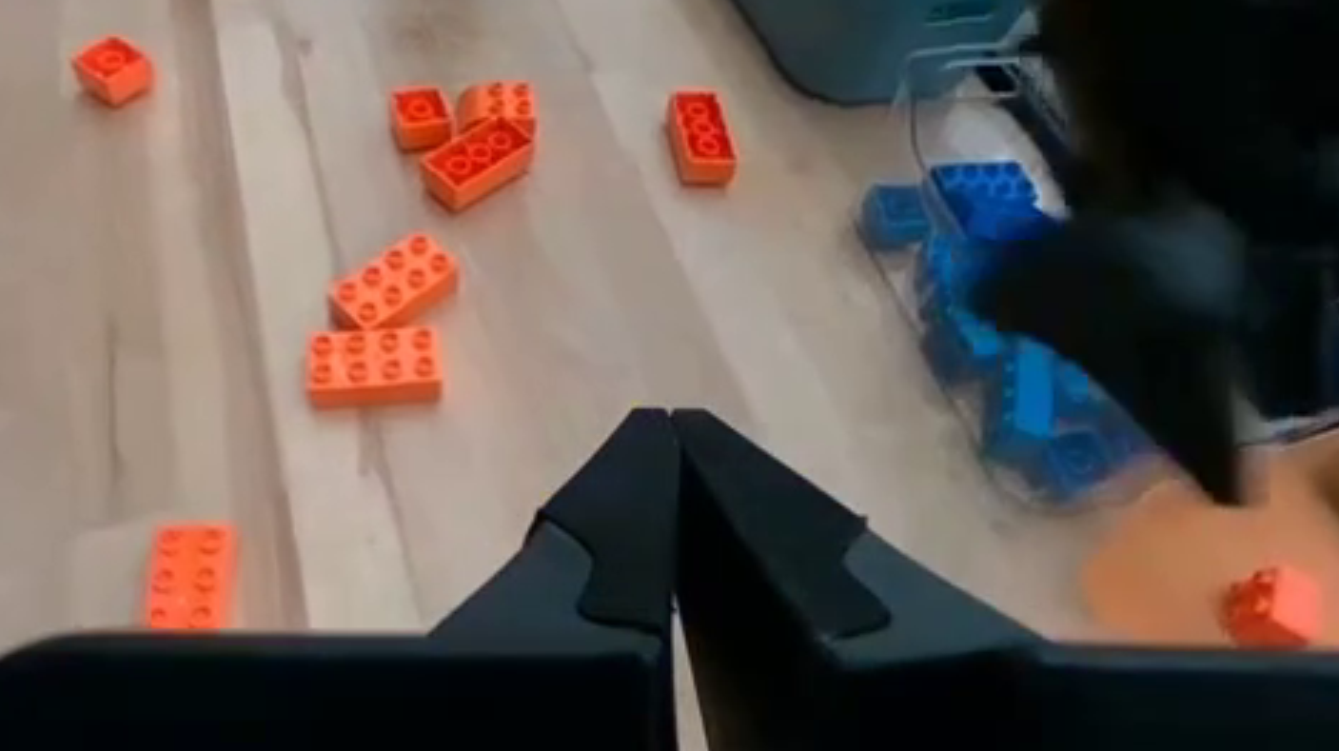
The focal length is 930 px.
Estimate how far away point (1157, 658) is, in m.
0.035
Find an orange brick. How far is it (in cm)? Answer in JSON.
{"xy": [372, 369], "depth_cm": 45.3}
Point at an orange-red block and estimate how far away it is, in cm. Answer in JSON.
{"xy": [481, 161], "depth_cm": 54.1}
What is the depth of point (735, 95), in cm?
64.2
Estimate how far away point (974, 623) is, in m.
0.060
